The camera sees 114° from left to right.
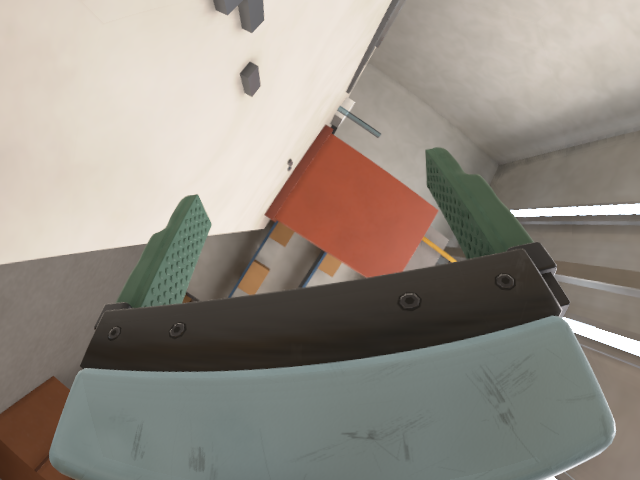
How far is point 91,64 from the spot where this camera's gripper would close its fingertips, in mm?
173

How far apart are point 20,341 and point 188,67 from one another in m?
2.106

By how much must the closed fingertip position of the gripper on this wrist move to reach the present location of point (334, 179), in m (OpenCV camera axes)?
(0.124, -0.474, 2.461)

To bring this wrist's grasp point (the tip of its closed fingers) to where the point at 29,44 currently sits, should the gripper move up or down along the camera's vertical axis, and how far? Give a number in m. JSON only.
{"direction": "up", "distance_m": 0.077}

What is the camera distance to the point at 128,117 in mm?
234

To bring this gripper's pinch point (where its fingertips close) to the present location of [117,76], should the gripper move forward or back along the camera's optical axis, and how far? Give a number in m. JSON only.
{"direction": "forward", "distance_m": 0.035}

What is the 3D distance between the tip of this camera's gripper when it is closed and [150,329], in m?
0.102

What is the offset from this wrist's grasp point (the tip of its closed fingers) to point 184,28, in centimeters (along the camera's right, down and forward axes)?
(-11.3, -15.9, 6.8)

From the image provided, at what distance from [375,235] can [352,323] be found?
265.4cm

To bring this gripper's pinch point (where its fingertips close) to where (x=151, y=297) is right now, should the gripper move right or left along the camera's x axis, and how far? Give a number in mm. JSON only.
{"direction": "left", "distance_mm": 55}

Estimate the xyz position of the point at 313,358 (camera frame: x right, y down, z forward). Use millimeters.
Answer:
(-1, 21, 54)

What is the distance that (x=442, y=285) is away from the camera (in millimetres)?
61

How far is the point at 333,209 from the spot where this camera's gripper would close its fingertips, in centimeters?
248.3

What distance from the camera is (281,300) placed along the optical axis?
6.7cm

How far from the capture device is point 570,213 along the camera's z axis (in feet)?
10.277

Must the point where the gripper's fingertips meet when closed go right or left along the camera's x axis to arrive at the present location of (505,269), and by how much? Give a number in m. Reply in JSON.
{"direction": "right", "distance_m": 0.043}

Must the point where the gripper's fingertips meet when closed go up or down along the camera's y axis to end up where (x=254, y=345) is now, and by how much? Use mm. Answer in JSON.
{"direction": "down", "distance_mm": 46}

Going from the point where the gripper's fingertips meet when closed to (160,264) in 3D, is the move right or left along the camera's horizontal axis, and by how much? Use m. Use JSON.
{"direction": "left", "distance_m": 0.056}

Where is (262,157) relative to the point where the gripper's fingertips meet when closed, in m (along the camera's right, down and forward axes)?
(-0.176, -0.233, 0.820)

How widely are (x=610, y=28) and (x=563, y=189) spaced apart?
2.425 m
